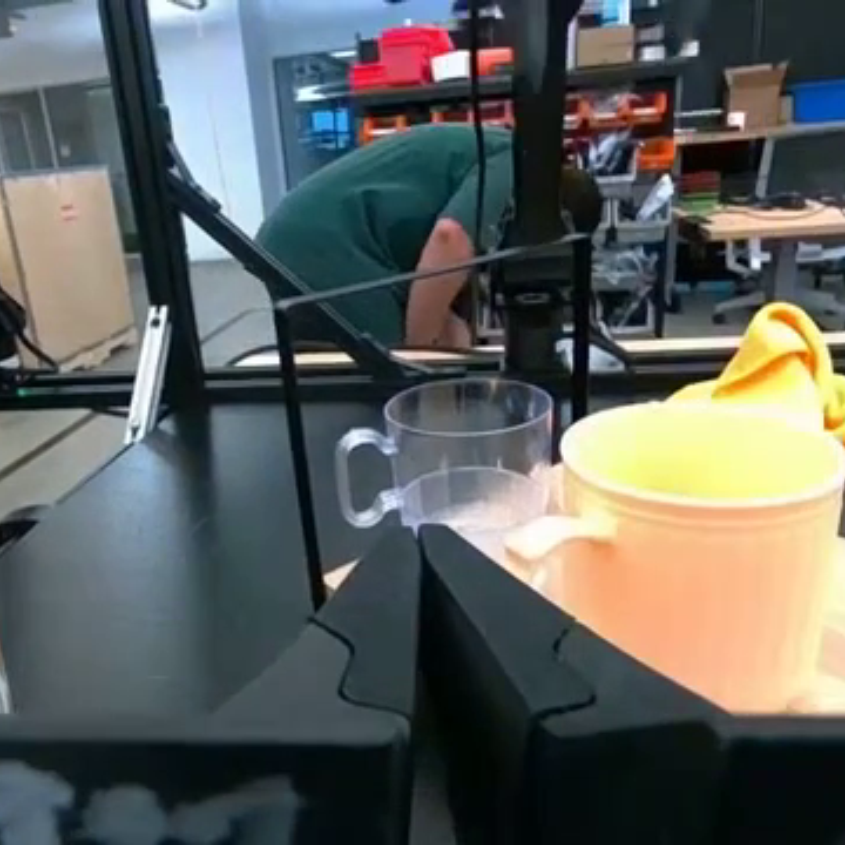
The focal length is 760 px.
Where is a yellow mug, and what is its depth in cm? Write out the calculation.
Position in the image: (681, 555)
Opposite edges: (562, 454), (827, 599)
Span in the image = √((827 - 562)² + (599 - 454)²) = 302 px
Real span ≈ 9.4 cm
Distance = focal length · real span / span in the image = 760 · 9.4 / 302 = 23.7 cm
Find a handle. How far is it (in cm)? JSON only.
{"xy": [360, 437], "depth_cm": 31.9}
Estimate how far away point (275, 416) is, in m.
0.73
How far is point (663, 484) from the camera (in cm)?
27.5
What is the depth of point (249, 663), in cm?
38.1
